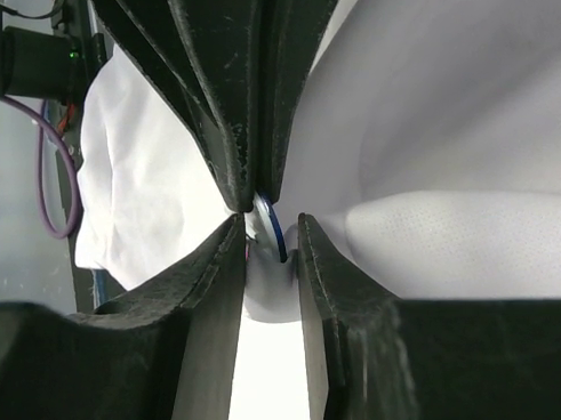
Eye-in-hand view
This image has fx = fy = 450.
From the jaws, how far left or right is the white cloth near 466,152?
Right: 7 cm.
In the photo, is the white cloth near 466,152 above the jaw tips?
Yes.
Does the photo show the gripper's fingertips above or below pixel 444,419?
Above.
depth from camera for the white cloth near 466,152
17 cm.
